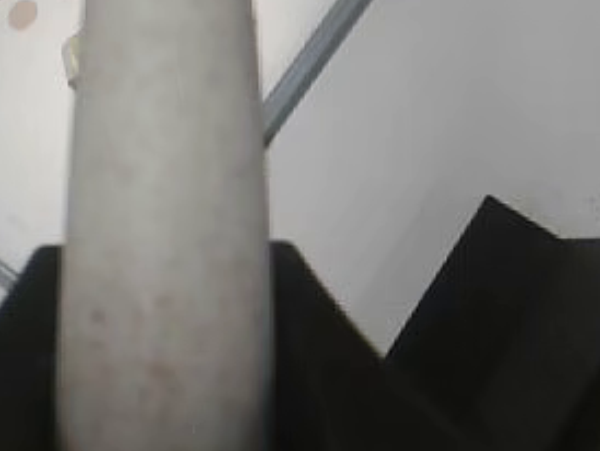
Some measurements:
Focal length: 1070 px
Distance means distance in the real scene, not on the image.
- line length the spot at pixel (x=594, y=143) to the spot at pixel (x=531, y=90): 30 mm
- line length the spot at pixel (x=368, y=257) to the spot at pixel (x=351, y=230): 12 mm
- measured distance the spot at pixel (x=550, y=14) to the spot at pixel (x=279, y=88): 107 mm
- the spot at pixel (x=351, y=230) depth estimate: 420 mm
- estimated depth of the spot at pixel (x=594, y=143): 417 mm
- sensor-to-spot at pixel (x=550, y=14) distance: 417 mm
